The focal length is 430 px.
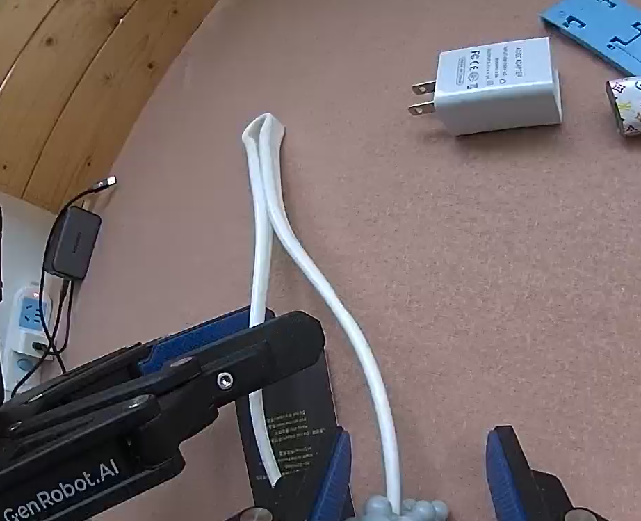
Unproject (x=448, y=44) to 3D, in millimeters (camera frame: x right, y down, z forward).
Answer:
(58, -112, 193)

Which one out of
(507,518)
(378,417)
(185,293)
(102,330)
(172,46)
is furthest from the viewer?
(172,46)

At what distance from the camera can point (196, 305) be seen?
23.9 cm

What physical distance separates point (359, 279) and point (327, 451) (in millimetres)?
87

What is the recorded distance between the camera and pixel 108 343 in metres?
0.31

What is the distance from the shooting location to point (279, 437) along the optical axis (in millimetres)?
169

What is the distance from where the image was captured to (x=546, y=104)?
13.3cm

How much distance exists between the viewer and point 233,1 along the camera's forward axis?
16.94 inches

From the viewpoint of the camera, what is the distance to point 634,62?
0.410 feet

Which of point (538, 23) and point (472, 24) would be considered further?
point (472, 24)

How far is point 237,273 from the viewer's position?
8.82 inches

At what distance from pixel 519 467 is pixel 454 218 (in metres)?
0.10

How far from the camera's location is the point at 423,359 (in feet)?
0.47

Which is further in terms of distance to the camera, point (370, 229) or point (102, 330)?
point (102, 330)

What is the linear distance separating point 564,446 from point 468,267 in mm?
70

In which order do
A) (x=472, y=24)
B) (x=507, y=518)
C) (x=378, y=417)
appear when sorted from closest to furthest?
(x=507, y=518) → (x=378, y=417) → (x=472, y=24)

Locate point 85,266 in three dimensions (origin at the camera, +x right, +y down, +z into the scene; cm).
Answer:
(-23.8, -0.3, 38.8)

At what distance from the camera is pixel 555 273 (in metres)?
0.12

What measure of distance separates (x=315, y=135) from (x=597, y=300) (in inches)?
6.41

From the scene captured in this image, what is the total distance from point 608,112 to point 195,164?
10.35 inches

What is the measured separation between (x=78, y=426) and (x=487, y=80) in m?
0.17

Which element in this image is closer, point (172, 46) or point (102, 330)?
point (102, 330)

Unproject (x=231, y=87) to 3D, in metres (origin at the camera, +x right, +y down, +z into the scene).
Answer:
(-0.075, -0.137, 0.318)
